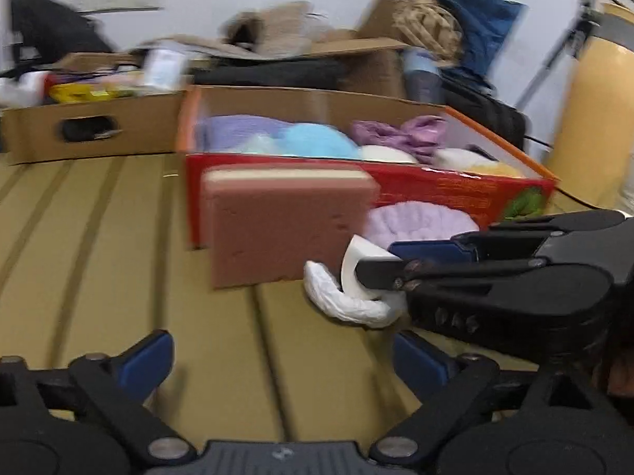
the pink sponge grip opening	9.6cm
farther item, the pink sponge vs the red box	The red box
